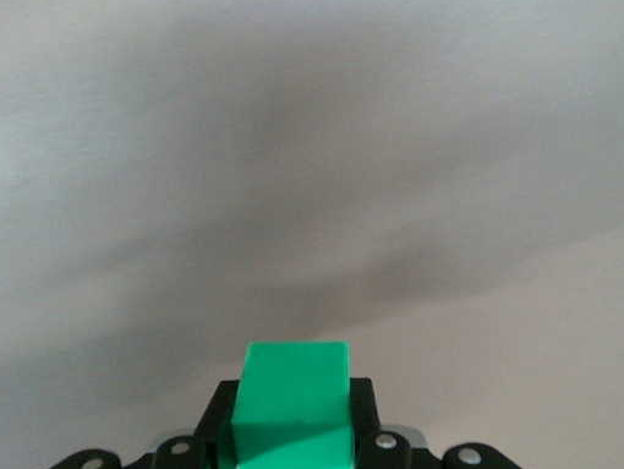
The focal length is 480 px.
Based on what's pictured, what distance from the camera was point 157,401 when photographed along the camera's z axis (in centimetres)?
26.9

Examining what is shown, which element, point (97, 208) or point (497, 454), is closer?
point (497, 454)

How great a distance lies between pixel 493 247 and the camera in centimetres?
21.5

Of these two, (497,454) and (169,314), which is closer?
(497,454)

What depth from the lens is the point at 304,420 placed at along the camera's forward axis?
13.8cm

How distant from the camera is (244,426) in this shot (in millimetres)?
138

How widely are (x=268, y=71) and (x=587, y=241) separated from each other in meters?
0.159

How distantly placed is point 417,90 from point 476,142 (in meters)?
0.034

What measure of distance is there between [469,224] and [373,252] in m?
0.045

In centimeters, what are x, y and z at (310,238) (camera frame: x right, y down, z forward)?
(-0.1, 0.2, 21.9)

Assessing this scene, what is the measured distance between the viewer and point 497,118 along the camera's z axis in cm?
19.0

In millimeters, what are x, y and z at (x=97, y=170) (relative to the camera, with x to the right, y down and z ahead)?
(-95, -28, 211)

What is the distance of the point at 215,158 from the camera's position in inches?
8.06

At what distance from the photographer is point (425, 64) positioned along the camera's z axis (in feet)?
0.599

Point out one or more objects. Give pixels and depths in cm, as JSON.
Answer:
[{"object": "green cube", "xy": [295, 414], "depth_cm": 14.0}]

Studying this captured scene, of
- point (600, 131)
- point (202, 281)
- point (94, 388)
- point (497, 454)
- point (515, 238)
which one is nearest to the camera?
point (497, 454)

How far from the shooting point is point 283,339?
0.803 feet

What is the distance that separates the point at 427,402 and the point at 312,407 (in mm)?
136
